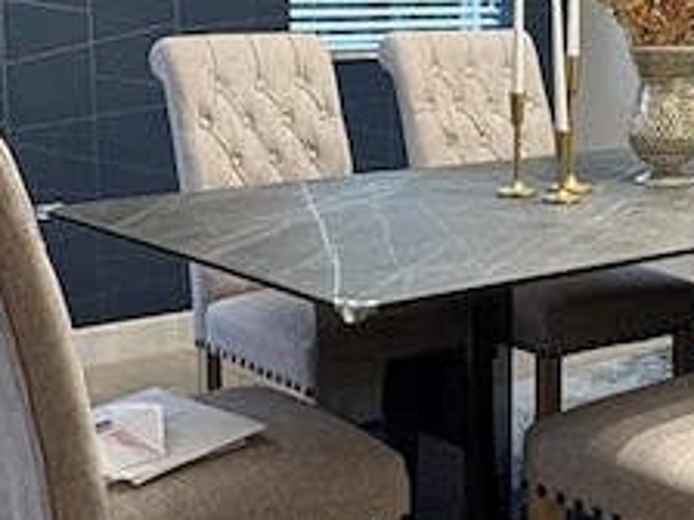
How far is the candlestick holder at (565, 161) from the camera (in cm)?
270.6
